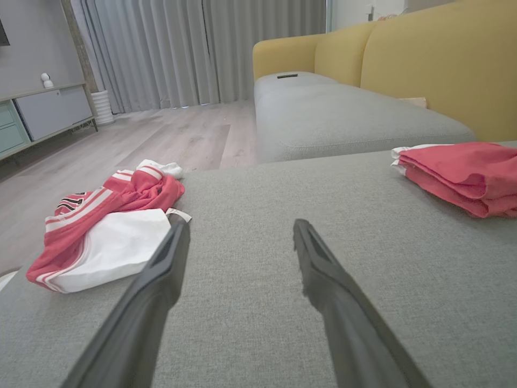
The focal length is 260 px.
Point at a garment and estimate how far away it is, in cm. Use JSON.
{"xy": [143, 189], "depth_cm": 37.9}
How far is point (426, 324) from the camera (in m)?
0.198
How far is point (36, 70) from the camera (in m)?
2.513
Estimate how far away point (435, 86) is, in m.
0.904
